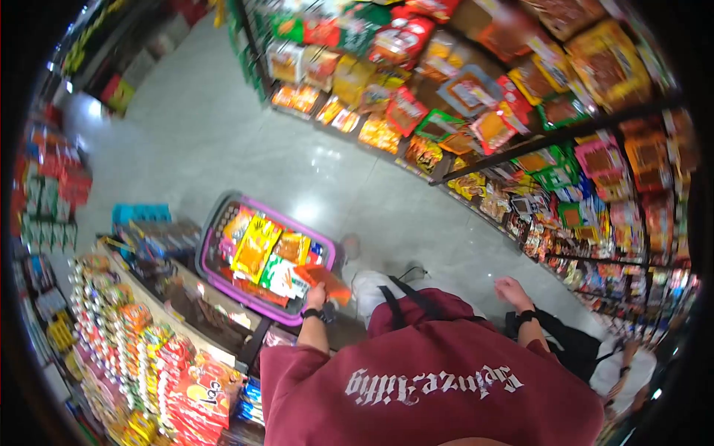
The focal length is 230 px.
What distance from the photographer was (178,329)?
1.519 feet

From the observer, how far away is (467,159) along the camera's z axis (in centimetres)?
123.1

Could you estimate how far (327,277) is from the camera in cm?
82.7

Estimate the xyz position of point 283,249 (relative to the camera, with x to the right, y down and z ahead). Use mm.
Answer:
(-345, 125, 1026)

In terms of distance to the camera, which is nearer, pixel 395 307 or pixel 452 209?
pixel 395 307

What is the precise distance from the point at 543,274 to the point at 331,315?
6.187ft

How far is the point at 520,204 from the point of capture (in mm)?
1148

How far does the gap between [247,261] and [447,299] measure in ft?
2.80

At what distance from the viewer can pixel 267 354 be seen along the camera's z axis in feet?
1.28

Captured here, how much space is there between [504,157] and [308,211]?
109.5cm

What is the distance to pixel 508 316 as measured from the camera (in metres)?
0.49

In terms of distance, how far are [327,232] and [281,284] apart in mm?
463

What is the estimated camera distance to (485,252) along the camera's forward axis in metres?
1.44

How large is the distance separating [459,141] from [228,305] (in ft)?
4.51

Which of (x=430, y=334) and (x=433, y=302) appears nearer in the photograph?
(x=430, y=334)

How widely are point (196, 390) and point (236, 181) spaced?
1190mm

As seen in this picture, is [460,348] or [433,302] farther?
[433,302]

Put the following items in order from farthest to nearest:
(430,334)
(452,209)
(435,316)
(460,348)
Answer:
(452,209) → (435,316) → (430,334) → (460,348)

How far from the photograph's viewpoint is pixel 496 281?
601 mm

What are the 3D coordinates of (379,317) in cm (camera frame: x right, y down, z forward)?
(5.7, 24.7, 55.5)

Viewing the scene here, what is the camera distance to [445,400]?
7.66 inches

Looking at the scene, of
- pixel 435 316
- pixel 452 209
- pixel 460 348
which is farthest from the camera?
pixel 452 209

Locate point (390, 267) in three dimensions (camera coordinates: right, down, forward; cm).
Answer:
(19.9, 27.5, 136.2)
